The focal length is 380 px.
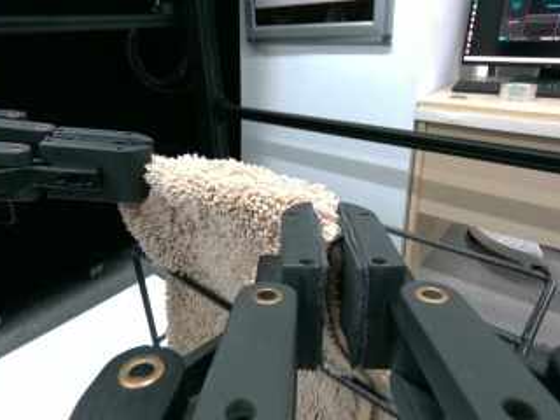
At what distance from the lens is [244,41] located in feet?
5.19

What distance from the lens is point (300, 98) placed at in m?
1.52

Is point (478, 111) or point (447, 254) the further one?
point (447, 254)

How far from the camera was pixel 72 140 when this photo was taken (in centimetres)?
15.3

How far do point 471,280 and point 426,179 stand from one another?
507mm

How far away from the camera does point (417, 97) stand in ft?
4.03

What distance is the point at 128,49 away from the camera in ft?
4.31

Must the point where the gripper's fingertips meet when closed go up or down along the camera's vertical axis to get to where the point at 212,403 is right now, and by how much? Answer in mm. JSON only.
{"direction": "down", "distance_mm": 17}

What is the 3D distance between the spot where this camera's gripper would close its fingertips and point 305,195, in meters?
0.01

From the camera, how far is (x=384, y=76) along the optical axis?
126.6 centimetres

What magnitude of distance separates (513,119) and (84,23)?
1.28 metres

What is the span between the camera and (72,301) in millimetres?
1578

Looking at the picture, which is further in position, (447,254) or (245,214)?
(447,254)

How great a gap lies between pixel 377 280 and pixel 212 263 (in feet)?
0.32

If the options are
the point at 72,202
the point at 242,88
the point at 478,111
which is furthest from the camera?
the point at 242,88

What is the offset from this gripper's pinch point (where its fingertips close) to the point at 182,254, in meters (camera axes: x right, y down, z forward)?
(-0.055, 0.013, 0.059)

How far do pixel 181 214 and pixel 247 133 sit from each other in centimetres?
167.4

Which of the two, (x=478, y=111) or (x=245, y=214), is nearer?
(x=245, y=214)

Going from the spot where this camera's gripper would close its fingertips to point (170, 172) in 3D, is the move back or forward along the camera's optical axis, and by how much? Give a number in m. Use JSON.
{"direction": "forward", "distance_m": 0.049}

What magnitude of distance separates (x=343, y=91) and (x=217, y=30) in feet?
1.65

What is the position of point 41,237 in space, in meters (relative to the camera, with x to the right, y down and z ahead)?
(-0.905, 0.103, 1.462)

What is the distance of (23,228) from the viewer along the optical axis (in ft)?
4.62

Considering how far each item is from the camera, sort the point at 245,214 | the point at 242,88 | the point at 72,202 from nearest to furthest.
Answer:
1. the point at 245,214
2. the point at 72,202
3. the point at 242,88

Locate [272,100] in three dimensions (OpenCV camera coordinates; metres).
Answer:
(-0.032, -0.463, 1.613)

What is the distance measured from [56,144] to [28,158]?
0.43 inches

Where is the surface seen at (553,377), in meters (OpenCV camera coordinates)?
(0.039, 0.024, 0.052)

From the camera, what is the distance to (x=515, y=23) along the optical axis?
1.32 metres
